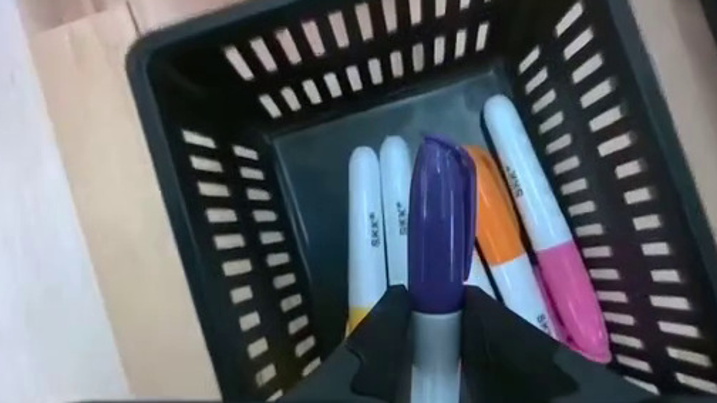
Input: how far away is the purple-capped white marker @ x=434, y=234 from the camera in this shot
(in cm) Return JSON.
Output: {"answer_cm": 9.3}
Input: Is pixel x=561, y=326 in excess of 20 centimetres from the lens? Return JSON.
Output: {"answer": false}
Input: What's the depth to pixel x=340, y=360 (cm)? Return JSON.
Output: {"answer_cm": 6.9}
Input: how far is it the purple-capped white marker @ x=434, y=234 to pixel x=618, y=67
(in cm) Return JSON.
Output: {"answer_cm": 6.0}
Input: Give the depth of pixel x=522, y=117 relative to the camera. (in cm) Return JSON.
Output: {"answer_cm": 14.8}
